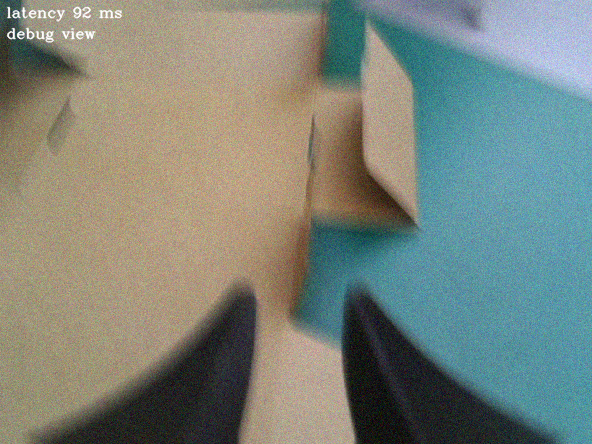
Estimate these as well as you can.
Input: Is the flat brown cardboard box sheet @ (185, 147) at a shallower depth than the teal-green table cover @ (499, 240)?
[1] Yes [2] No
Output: [2] No
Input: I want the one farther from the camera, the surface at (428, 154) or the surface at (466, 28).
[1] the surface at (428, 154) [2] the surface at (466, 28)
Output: [2] the surface at (466, 28)
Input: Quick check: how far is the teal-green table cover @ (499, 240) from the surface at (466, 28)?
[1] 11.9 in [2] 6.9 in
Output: [1] 11.9 in
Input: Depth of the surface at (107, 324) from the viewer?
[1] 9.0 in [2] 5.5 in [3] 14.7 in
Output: [3] 14.7 in
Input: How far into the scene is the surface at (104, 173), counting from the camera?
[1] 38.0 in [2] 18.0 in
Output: [2] 18.0 in
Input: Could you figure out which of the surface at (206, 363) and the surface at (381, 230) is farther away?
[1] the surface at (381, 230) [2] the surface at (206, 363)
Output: [1] the surface at (381, 230)
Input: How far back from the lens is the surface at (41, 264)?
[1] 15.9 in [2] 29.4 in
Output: [1] 15.9 in
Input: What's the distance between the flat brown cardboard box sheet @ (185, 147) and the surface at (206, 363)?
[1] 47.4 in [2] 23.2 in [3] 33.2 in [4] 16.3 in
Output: [4] 16.3 in
